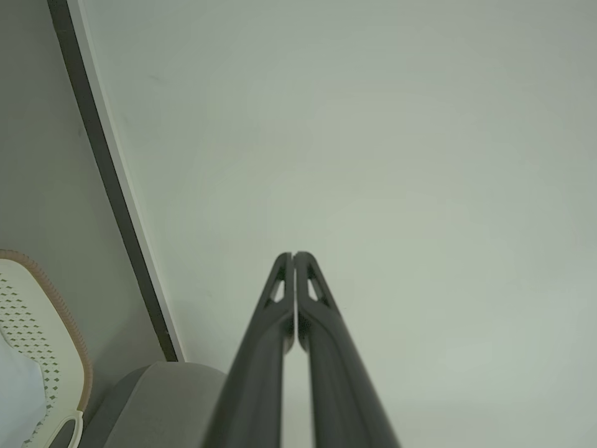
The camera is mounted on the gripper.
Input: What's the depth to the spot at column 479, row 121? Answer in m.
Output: ~0.642 m
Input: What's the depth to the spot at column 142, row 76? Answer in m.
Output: ~0.618 m
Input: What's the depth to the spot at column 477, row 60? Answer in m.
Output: ~0.595 m
